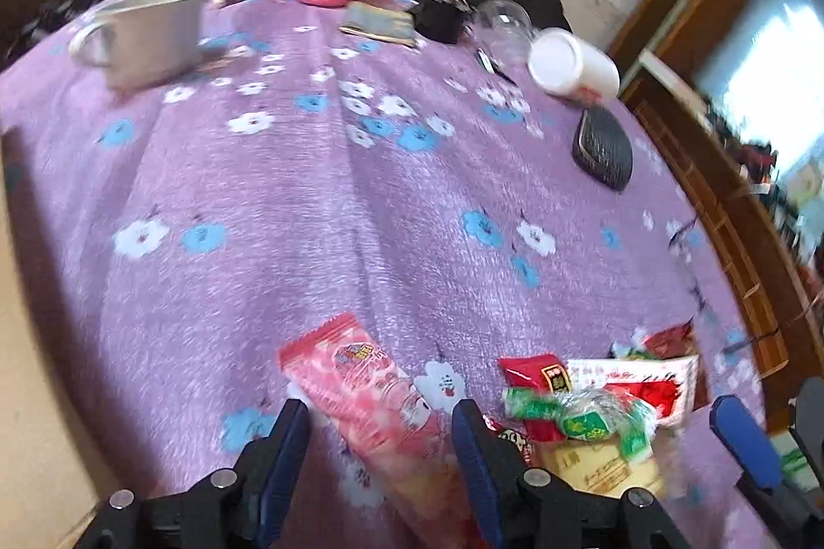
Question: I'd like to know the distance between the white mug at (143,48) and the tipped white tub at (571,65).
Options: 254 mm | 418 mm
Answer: 418 mm

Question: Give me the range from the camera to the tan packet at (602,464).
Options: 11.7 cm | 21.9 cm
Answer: 11.7 cm

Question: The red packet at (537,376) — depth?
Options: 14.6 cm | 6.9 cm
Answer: 14.6 cm

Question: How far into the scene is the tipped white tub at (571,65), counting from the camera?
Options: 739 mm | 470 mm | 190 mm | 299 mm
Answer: 299 mm

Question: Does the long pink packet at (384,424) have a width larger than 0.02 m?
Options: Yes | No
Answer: Yes

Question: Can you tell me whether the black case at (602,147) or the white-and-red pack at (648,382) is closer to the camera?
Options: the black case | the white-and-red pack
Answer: the white-and-red pack

